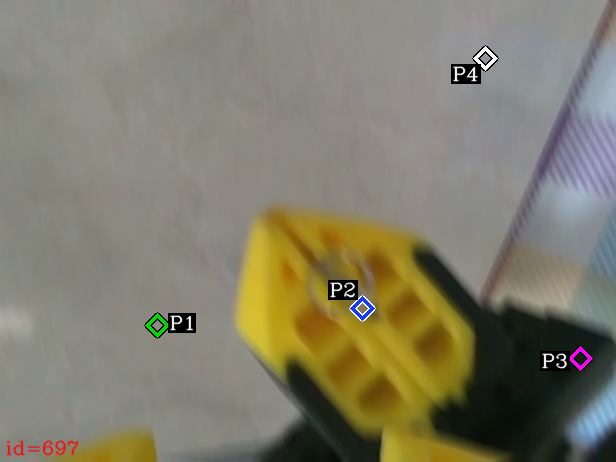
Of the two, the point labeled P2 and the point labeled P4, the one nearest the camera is the point labeled P2.
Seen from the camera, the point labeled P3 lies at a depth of 15.7 centimetres.
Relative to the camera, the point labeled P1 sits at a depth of 32.7 centimetres.
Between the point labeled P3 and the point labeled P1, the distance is 23.6 centimetres.
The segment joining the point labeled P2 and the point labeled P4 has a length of 42.3 centimetres.
